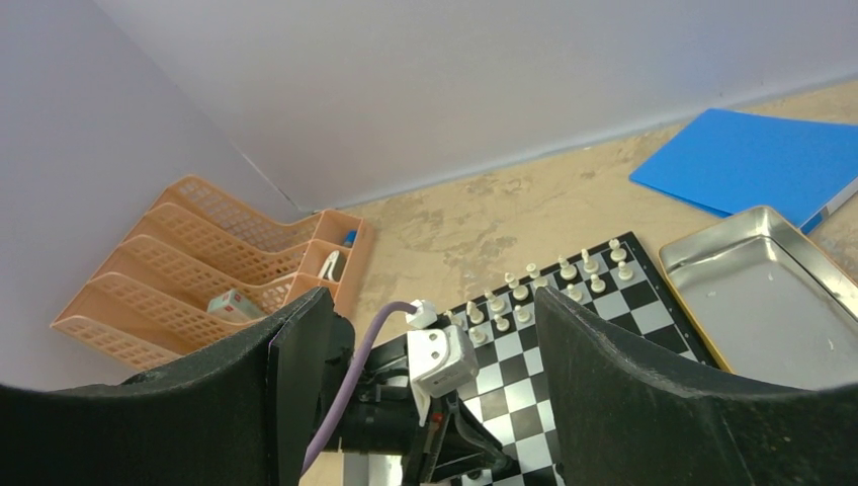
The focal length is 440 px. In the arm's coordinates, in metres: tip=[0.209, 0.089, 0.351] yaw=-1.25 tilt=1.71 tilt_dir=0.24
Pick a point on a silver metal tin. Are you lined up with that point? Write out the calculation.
Silver metal tin: at (767, 296)
Where the gripper would land if lowered straight down: below the picture
Offset right in the picture ≈ 0.174 m
Offset up in the picture ≈ 0.184 m
Picture right, in the arm's axes = (cos(yaw), sin(yaw)) = (cos(-1.25), sin(-1.25)) = (0.315, -0.949)
Picture up, in the arm's axes = (-sin(yaw), cos(yaw)) = (0.949, 0.315)
Move = offset right × picture right + offset up × picture up = 0.174 × (0.315, -0.949) + 0.184 × (0.949, 0.315) = (0.229, -0.107) m
Goal = tip + move = (0.209, 0.089) + (0.229, -0.107) = (0.438, -0.018) m
Distance to move = √(0.229² + (-0.107)²) = 0.253 m
Lined up (within 0.02 m)? 0.253 ≥ 0.02, so no
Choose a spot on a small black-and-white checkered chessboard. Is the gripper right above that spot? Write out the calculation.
Small black-and-white checkered chessboard: at (505, 397)
Where the gripper would land if lowered straight down: below the picture
Offset right in the picture ≈ -0.102 m
Offset up in the picture ≈ 0.149 m
Picture right, in the arm's axes = (cos(yaw), sin(yaw)) = (cos(-1.25), sin(-1.25)) = (0.315, -0.949)
Picture up, in the arm's axes = (-sin(yaw), cos(yaw)) = (0.949, 0.315)
Move = offset right × picture right + offset up × picture up = -0.102 × (0.315, -0.949) + 0.149 × (0.949, 0.315) = (0.109, 0.144) m
Goal = tip + move = (0.209, 0.089) + (0.109, 0.144) = (0.318, 0.233) m
Distance to move = √(0.109² + 0.144²) = 0.181 m
Lined up (within 0.02 m)? 0.181 ≥ 0.02, so no
